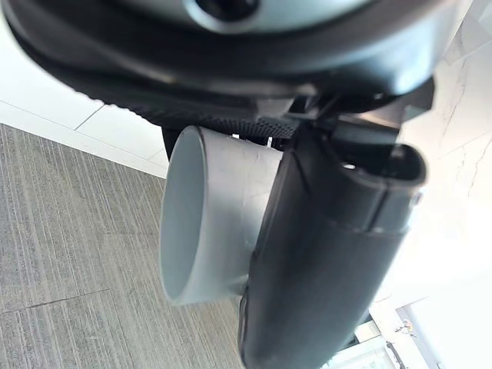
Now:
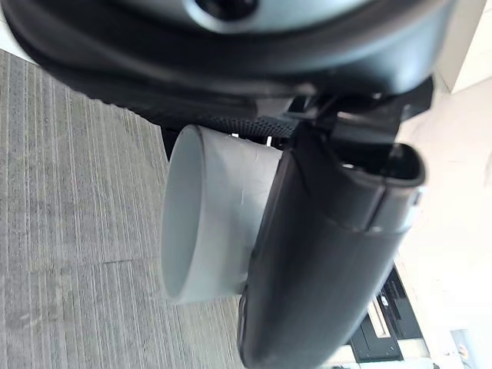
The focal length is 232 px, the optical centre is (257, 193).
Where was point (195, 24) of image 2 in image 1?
on the gripper
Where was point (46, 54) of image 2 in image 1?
on the gripper
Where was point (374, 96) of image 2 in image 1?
on the gripper
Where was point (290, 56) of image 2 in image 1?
on the gripper
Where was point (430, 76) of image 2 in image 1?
on the gripper
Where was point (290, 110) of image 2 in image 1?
on the gripper
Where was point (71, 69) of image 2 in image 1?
on the gripper
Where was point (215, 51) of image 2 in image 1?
on the gripper
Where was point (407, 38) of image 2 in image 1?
on the gripper
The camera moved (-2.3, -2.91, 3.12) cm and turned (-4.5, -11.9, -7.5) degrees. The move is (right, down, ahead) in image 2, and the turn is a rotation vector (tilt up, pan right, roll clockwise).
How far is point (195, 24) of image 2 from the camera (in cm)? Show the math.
In image 1: it moves with the camera, so can't triangulate
Depth by eye ≈ 5.2 cm
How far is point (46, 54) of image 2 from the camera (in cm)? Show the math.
In image 1: it moves with the camera, so can't triangulate
Depth by eye ≈ 5.7 cm
